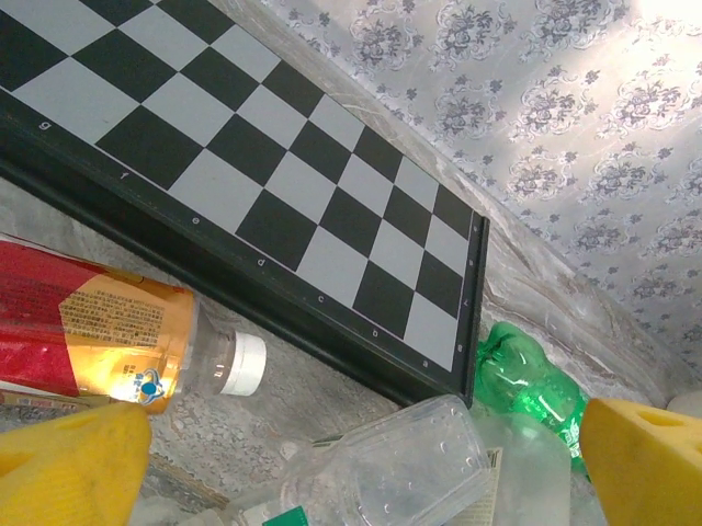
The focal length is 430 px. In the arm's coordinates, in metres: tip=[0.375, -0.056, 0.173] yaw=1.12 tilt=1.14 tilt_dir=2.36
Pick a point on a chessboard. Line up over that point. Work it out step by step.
Chessboard: pixel (275, 164)
Where the gripper would land: (171, 487)
Gap right in the image ~ 0.009 m
Gap up in the image ~ 0.178 m
Image right, in the arm's axes = (cos(yaw), sin(yaw)) = (cos(1.12), sin(1.12)) = (0.436, 0.900)
Image up, in the arm's axes = (-sin(yaw), cos(yaw)) = (-0.900, 0.436)
Move = gap right * image right + gap up * image up = 0.009 * (0.436, 0.900) + 0.178 * (-0.900, 0.436) = (-0.156, 0.086) m
Target = tip + move = (0.375, -0.056) + (-0.156, 0.086) = (0.219, 0.030) m
Distance to move = sqrt((-0.156)**2 + 0.086**2) = 0.178 m
Lined up before the move (within 0.02 m)? 0.178 >= 0.02, so no
